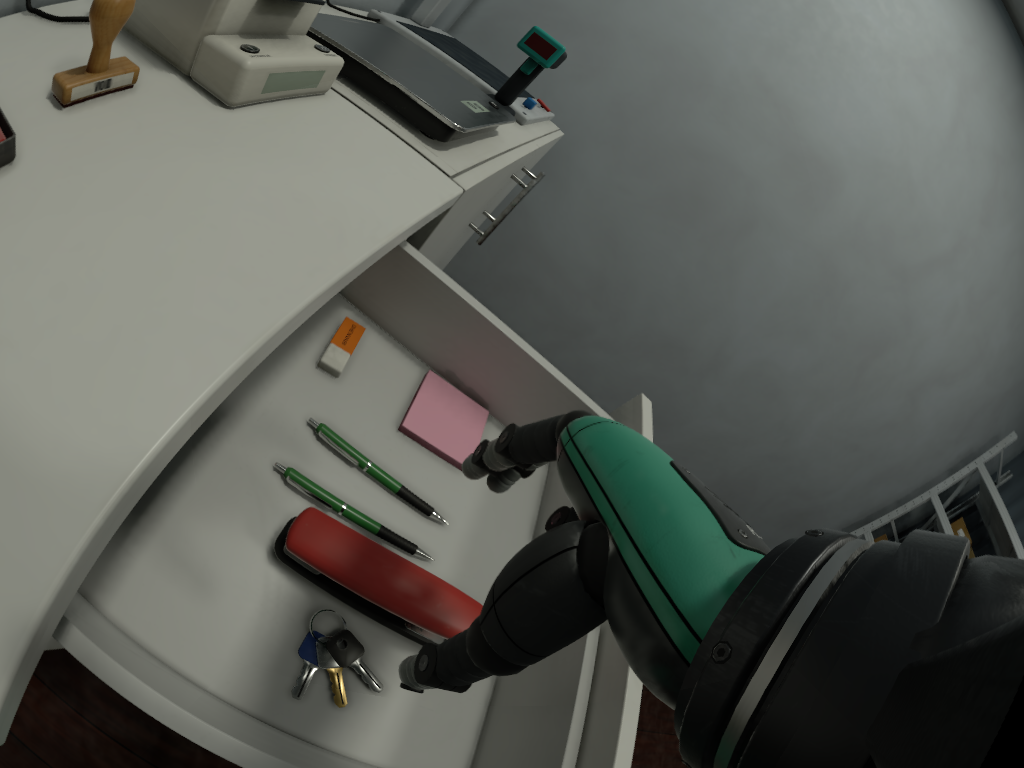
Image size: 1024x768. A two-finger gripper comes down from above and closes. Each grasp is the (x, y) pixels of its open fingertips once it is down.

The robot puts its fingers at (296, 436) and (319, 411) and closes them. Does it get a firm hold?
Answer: No

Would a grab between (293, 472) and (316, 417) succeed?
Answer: No

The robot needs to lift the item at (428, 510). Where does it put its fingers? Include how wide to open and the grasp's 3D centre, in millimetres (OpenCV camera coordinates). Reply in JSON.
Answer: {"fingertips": [[368, 491], [385, 463]], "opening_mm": 31, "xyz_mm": [-108, 74, 309]}

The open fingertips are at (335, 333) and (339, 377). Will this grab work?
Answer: No

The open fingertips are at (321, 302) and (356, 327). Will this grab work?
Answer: No

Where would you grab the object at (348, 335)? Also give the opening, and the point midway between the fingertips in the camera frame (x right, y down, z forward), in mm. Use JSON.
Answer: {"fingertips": [[320, 336], [361, 361]], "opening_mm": 44, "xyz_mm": [-154, -31, 347]}

